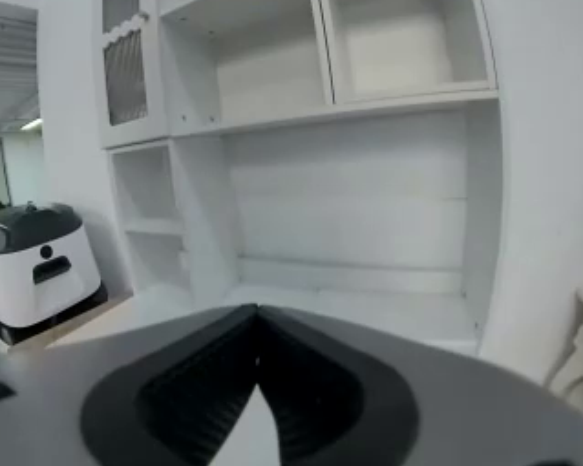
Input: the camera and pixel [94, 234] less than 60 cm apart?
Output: no
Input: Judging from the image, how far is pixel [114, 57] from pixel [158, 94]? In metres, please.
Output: 0.235 m or so.
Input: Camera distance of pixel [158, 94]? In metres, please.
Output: Close to 0.561 m.
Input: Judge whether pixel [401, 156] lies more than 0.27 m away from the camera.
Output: yes
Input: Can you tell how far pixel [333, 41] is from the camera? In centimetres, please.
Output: About 41.5 cm from the camera.
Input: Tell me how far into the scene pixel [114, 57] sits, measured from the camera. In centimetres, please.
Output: Roughly 58.0 cm.
